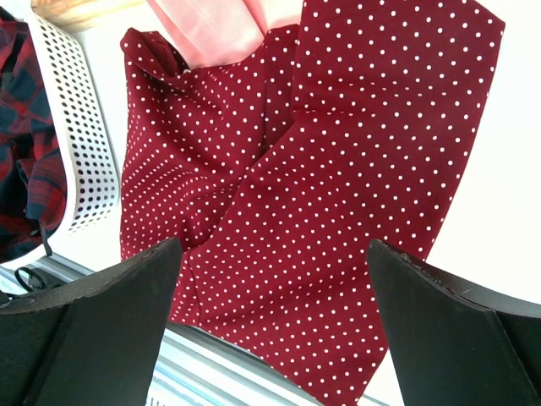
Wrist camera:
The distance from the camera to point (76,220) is 405 millimetres.
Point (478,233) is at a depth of 264 millimetres.
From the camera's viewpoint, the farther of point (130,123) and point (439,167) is point (130,123).
